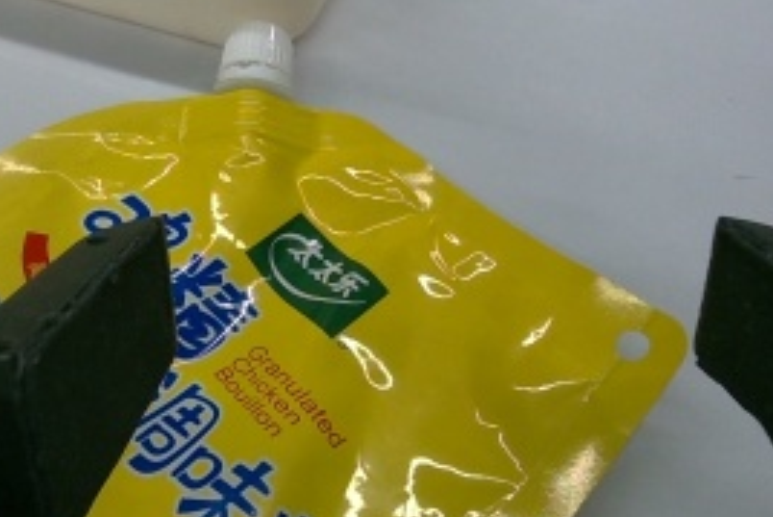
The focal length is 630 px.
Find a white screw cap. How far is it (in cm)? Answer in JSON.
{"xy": [258, 53], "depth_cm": 17.0}
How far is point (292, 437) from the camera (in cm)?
12.8
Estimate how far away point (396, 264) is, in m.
0.153
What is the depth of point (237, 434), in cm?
12.7
